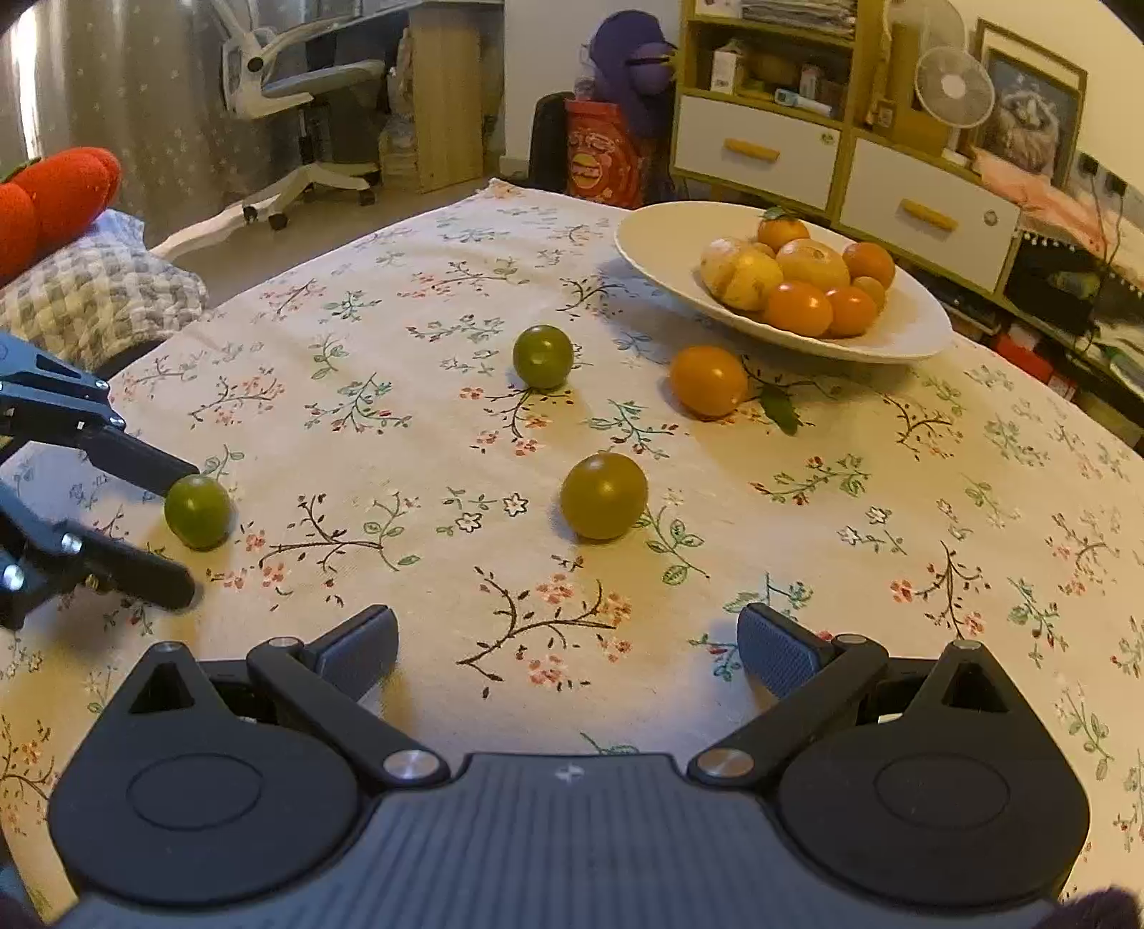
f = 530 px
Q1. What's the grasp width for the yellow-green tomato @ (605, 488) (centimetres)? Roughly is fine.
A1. 3

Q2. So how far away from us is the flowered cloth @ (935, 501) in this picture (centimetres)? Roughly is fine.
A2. 19

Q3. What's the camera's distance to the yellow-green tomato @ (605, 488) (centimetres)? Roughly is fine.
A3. 17

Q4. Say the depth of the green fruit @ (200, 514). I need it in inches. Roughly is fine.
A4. 6

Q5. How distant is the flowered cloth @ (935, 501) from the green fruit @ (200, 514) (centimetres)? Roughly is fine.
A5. 30

